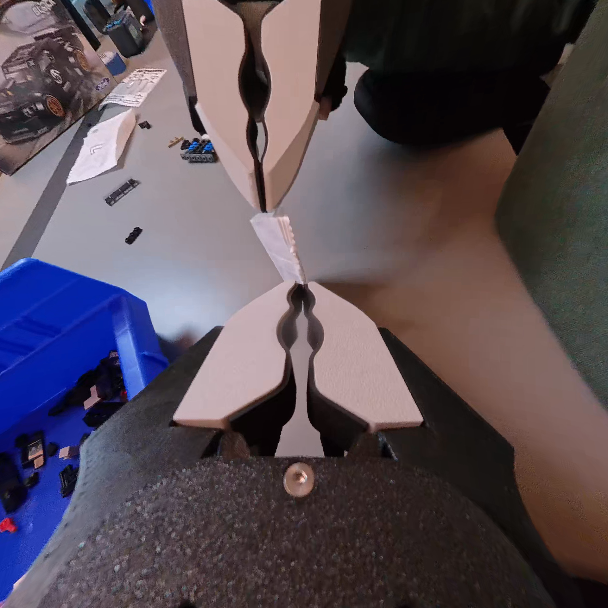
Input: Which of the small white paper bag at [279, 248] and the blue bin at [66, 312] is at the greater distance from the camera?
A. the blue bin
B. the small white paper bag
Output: A
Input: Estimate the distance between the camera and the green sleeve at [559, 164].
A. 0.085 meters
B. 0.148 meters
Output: B
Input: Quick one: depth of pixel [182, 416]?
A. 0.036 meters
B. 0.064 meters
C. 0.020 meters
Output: B
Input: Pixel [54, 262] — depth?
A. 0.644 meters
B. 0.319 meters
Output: B
